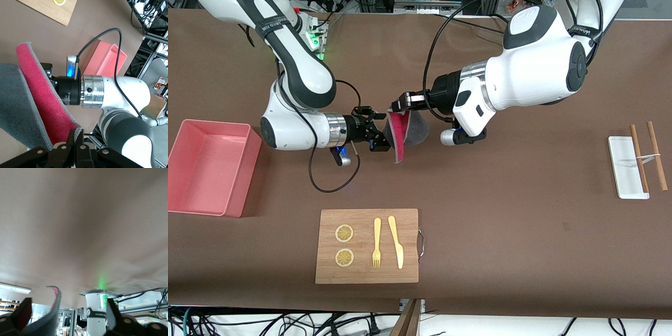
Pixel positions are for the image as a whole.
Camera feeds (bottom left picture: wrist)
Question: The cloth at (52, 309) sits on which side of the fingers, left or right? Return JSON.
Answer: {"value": "left"}

